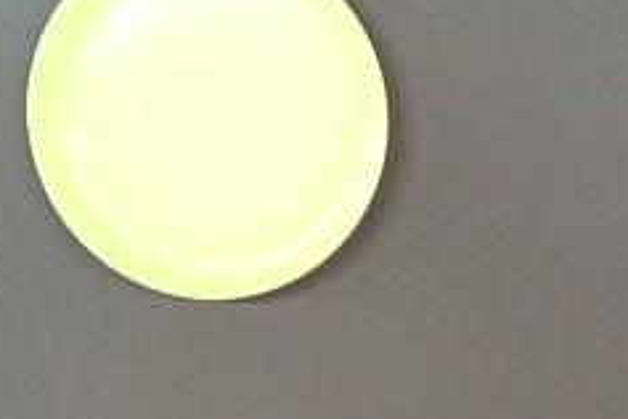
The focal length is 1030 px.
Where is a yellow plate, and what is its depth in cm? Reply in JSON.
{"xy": [208, 115], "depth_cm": 53.4}
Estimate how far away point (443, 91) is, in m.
0.535
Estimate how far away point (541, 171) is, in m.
0.543
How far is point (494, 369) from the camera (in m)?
0.564
